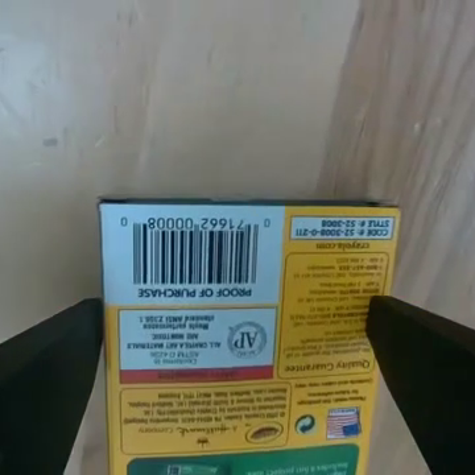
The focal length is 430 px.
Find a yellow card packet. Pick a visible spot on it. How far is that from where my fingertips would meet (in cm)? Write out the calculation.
Where the fingertips would meet: at (242, 316), depth ≈ 11.0 cm
Yellow card packet: at (239, 285), depth ≈ 9.7 cm
Forward = object depth - fingertip depth = 9.7 - 11.0 = -1.3 cm
Right of the fingertips ≈ -0.2 cm
Down from the fingertips ≈ -0.9 cm
Distance = sqrt(forward^2 + right^2 + down^2) = sqrt((-1.3)^2 + (-0.2)^2 + (-0.9)^2) = 1.6 cm
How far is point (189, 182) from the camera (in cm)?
10.2
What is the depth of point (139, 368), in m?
0.100
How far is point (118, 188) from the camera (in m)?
0.101
